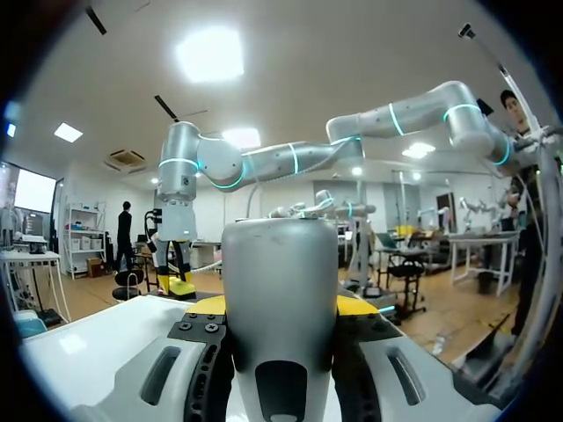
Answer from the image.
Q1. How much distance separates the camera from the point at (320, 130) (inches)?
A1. 112.2 inches.

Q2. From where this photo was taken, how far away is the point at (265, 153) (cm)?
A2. 46.9 centimetres.

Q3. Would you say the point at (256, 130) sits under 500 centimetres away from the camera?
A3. Yep.

